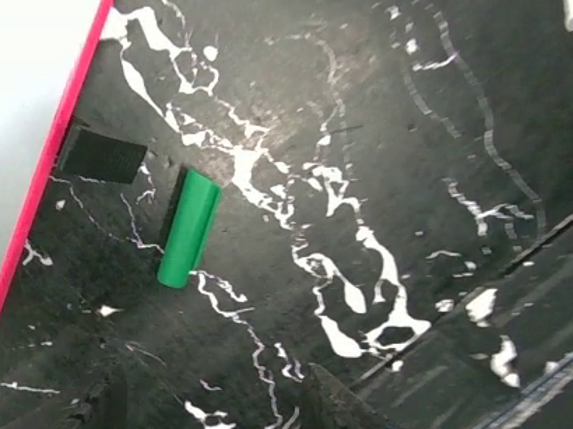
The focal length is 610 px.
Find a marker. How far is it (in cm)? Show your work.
Position in the image: (199, 190)
Edge pixels: (174, 286), (205, 177)
Size in the image = √((205 - 174)² + (286 - 177)²) = 113 px
True size ≈ 4.0 cm
Depth = focal length · true size / size in the image = 610 · 4.0 / 113 = 21.6 cm
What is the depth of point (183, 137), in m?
0.210
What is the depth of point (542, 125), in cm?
23.6
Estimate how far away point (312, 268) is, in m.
0.239
